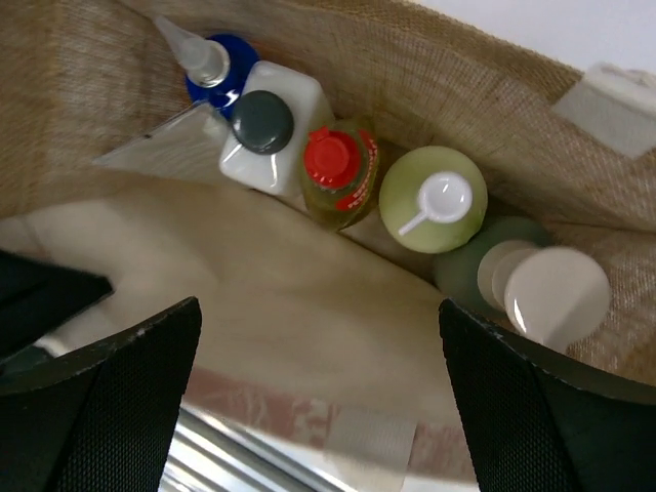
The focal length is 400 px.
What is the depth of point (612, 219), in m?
0.220
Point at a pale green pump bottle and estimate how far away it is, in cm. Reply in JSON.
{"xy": [434, 190], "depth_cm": 22.9}
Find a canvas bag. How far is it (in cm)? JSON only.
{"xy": [438, 82], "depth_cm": 19.8}
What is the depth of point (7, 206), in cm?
20.1
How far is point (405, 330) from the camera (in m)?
0.271
